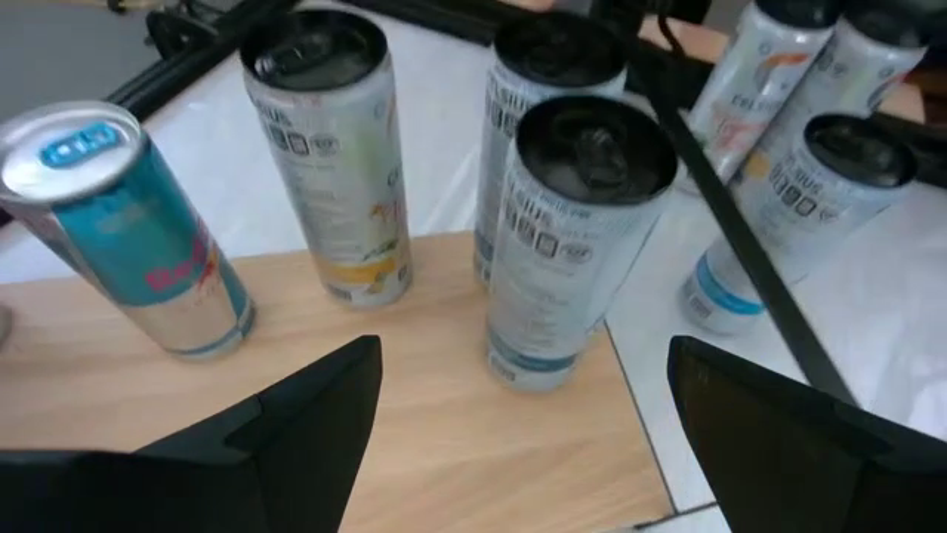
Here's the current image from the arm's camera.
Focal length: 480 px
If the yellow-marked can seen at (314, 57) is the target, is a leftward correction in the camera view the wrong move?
no
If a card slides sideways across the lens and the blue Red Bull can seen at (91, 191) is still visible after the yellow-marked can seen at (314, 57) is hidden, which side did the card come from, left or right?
right
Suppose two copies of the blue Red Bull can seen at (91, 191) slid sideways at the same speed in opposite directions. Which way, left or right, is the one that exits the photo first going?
left
